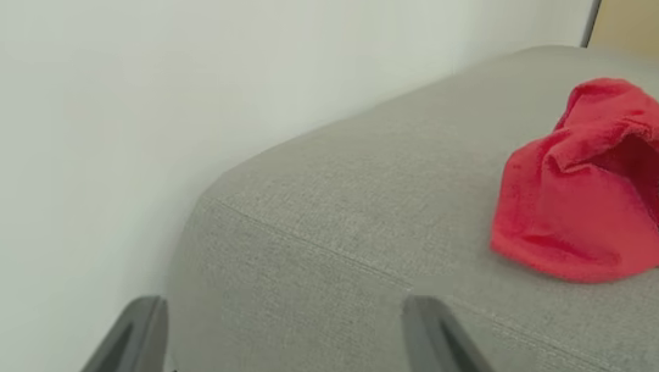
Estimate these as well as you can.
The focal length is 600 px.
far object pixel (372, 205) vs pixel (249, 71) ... pixel (249, 71)
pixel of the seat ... (372, 210)
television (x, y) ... no television visible
